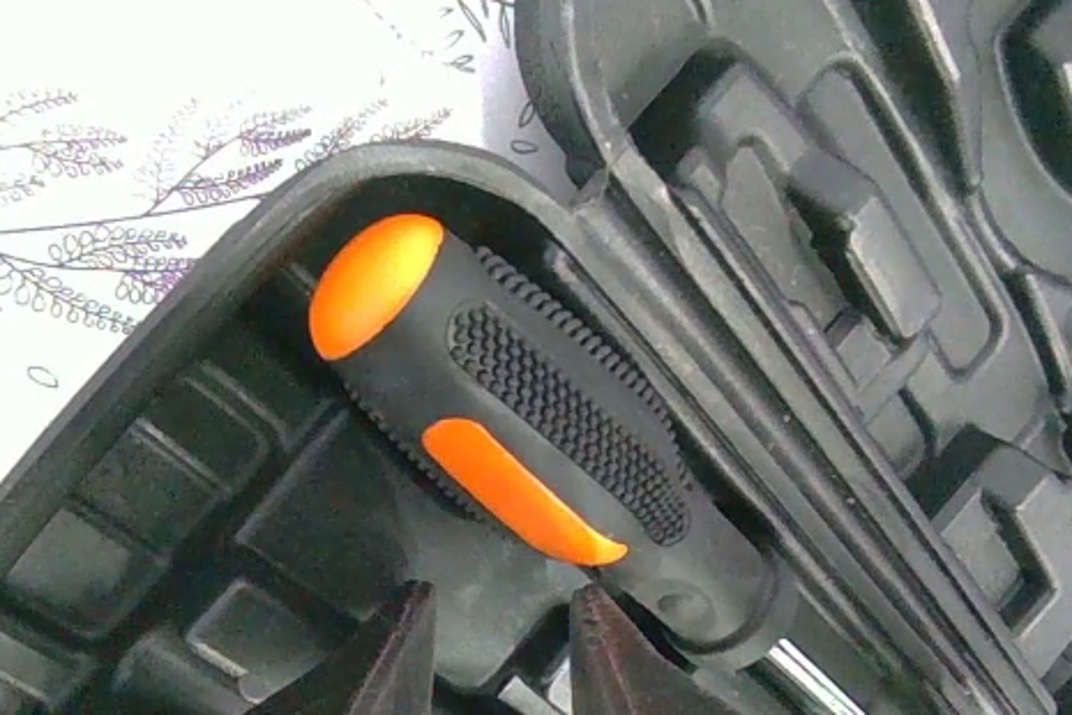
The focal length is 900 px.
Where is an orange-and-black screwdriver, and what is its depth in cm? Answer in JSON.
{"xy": [496, 388], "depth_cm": 11.9}
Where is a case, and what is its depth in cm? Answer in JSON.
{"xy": [828, 307], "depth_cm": 16.8}
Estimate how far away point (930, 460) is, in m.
0.207
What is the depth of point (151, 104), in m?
0.127
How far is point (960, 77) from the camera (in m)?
0.163
